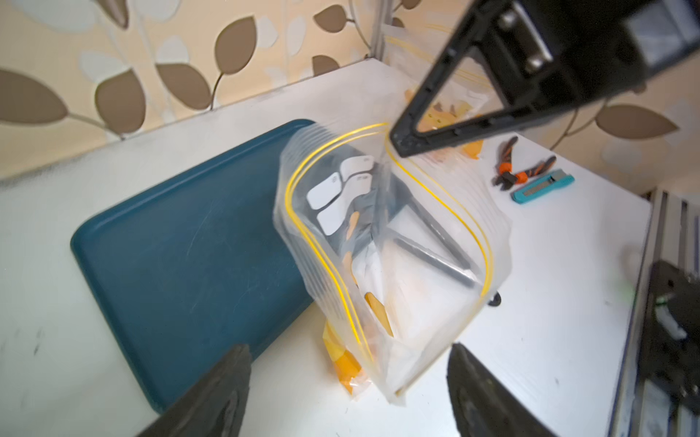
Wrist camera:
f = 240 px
- farther item, pixel 336,390 vs pixel 238,376: pixel 336,390
- measured depth of pixel 102,271: 10.6 inches
- pixel 487,70 depth from viewpoint: 5.5 inches
- lens-to-pixel 273,365 distance: 9.4 inches
